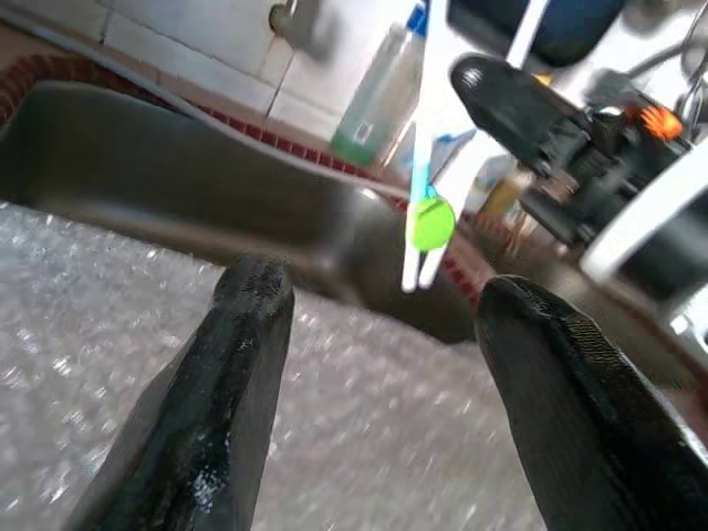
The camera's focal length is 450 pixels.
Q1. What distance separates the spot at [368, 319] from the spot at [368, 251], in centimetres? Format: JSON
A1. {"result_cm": 36.4}

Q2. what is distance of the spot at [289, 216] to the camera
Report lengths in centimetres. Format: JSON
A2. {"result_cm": 57.0}

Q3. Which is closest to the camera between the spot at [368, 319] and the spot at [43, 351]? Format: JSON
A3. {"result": "spot at [43, 351]"}

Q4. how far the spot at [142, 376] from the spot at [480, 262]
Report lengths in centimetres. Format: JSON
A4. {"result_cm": 45.9}

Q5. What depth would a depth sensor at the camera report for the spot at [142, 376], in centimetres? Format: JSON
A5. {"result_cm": 14.2}

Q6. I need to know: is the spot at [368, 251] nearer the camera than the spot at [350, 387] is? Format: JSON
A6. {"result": false}

